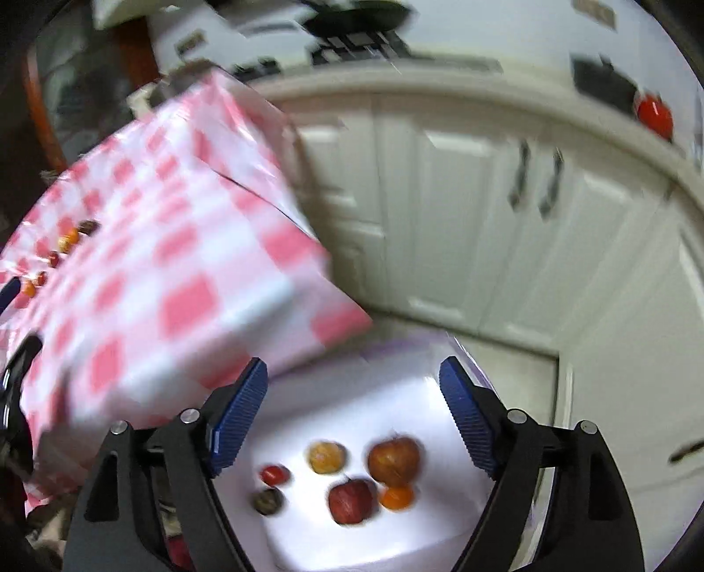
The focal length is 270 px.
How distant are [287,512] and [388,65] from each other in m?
0.661

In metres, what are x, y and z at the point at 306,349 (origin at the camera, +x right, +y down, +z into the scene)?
(-0.041, 0.050, 0.227)

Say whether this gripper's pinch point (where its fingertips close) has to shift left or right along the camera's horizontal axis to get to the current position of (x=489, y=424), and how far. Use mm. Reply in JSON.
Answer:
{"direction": "right", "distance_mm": 39}

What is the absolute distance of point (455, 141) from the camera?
37.8 centimetres

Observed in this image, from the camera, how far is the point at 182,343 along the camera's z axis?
0.175 m

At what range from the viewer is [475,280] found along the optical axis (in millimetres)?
603

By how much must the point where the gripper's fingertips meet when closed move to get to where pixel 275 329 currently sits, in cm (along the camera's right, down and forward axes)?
(-6.4, -0.6, 8.1)

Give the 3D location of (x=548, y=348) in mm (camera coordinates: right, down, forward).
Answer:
(582, 171, 647)

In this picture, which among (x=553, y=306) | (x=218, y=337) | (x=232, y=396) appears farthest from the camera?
(x=553, y=306)

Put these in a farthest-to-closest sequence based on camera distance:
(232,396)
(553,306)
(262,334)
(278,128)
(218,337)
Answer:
(553,306), (278,128), (262,334), (218,337), (232,396)

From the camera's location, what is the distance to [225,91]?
0.853 ft

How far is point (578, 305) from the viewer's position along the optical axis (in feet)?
1.576

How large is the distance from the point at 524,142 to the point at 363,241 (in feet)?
1.461

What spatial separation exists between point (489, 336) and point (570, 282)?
338 mm

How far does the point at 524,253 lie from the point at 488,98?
0.322 metres

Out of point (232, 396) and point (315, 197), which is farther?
point (315, 197)

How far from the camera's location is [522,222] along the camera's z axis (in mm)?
430

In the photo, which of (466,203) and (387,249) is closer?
(466,203)

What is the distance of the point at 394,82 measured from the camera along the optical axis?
0.323 meters

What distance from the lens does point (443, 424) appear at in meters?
0.315

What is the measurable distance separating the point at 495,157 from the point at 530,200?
102 mm

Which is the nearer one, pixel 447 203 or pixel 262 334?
pixel 262 334

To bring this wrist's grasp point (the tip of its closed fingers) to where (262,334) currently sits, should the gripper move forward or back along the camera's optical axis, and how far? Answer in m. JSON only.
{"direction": "forward", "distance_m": 0.077}

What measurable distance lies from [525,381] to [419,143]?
28.37 inches

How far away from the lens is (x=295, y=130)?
483mm

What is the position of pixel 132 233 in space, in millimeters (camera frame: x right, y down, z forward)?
(-347, -91, 312)

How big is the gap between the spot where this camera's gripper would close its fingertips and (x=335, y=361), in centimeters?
16.1
